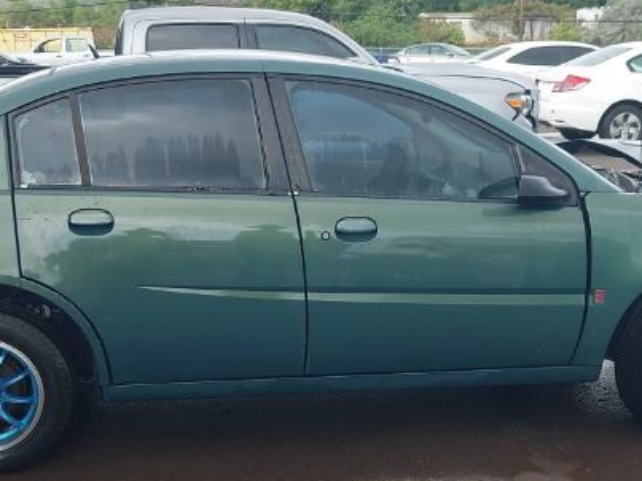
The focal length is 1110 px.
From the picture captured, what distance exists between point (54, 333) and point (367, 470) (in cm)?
136

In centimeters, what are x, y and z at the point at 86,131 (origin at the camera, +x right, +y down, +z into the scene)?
(-91, -42, 429)

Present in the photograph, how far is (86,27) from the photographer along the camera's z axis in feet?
187

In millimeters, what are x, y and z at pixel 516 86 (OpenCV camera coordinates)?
(2118, -1658, 12172)

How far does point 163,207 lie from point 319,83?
0.83 metres

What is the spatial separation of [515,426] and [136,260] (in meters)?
1.91

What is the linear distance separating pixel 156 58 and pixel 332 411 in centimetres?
179

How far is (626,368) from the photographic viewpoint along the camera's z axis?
15.6 feet

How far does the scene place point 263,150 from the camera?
4.38 metres

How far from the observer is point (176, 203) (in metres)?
4.23

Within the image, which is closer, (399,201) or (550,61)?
(399,201)

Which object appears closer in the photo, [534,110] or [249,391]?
[249,391]

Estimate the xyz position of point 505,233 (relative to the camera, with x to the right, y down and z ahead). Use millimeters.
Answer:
(743, -27, 4485)

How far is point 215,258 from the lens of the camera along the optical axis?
422 centimetres

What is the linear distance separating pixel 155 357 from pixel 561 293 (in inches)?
65.8

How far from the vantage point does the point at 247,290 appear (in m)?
4.26

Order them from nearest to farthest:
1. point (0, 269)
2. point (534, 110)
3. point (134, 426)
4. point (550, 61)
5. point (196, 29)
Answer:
point (0, 269) < point (134, 426) < point (196, 29) < point (534, 110) < point (550, 61)

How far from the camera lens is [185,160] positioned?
433cm

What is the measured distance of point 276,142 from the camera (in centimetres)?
440

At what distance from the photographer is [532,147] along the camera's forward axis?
463 cm

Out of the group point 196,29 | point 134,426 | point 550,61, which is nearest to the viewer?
point 134,426

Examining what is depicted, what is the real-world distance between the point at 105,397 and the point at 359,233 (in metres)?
1.19
